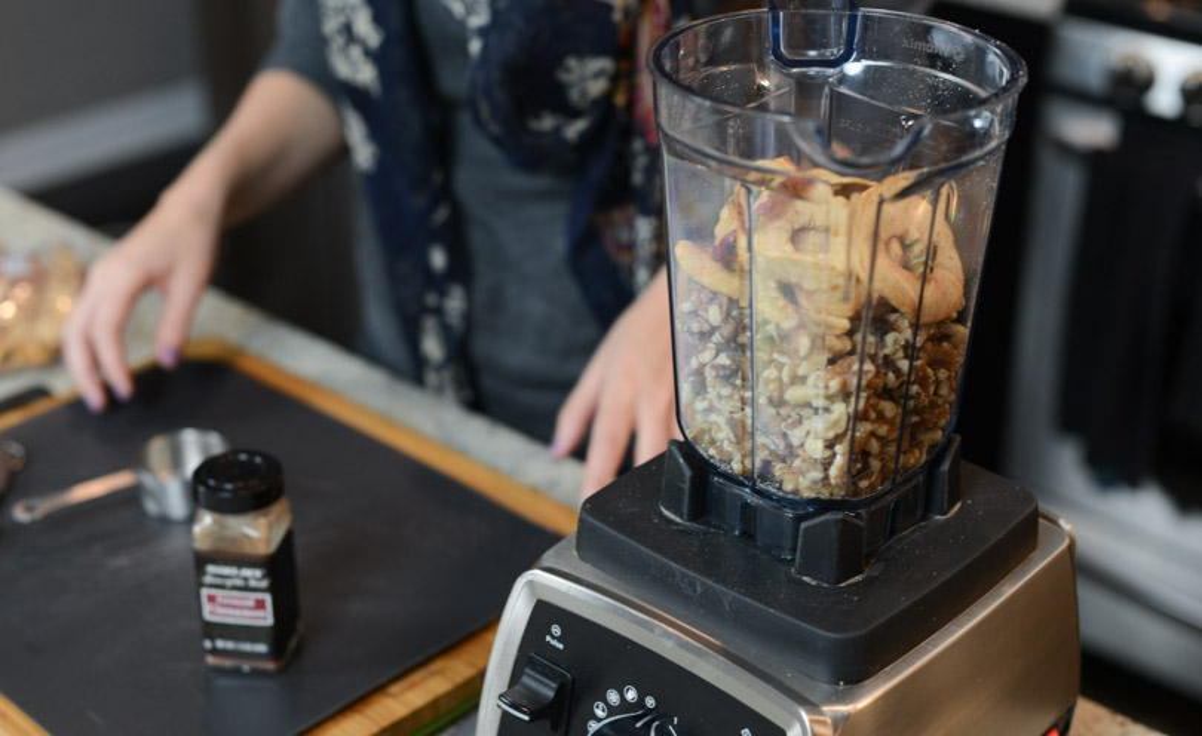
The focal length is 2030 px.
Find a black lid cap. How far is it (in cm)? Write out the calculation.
Location: (238, 481)
Endpoints: (193, 487), (282, 477)
Span in the image = sqrt((282 - 193)**2 + (487 - 477)**2) = 90 px
Physical span ~ 4.2 cm
Depth = focal length * physical span / span in the image = 2030 * 4.2 / 90 = 94.7 cm
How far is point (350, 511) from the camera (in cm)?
113.9
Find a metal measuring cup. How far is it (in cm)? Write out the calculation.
Location: (146, 474)
Endpoints: (14, 520), (229, 447)
Span in the image = sqrt((229 - 14)**2 + (520 - 447)**2) = 227 px
Physical span ~ 12.8 cm
Depth = focal length * physical span / span in the image = 2030 * 12.8 / 227 = 114.5 cm
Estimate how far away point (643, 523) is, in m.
0.856
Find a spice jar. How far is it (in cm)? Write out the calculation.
Location: (245, 563)
Endpoints: (236, 450), (253, 668)
Span in the image = sqrt((253 - 236)**2 + (668 - 450)**2) = 219 px
Physical span ~ 10.3 cm
Depth = focal length * physical span / span in the image = 2030 * 10.3 / 219 = 95.5 cm
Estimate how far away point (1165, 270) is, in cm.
158.2
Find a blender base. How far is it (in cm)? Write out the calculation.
Location: (803, 603)
Endpoints: (580, 558), (1003, 576)
Span in the image = sqrt((1003 - 580)**2 + (576 - 558)**2) = 423 px
Physical span ~ 17.3 cm
Depth = focal length * physical span / span in the image = 2030 * 17.3 / 423 = 83.0 cm
